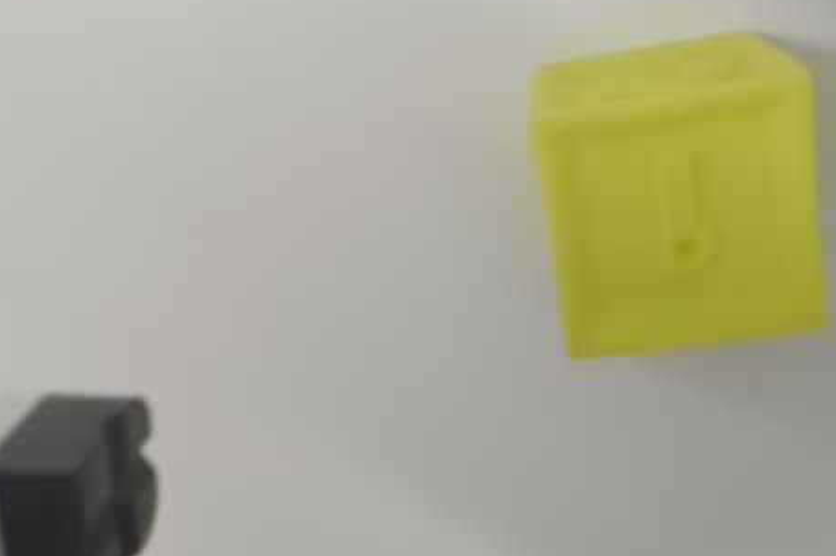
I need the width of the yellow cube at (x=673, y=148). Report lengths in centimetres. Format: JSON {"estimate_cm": 5.5}
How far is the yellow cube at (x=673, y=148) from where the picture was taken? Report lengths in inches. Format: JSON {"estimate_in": 7.4}
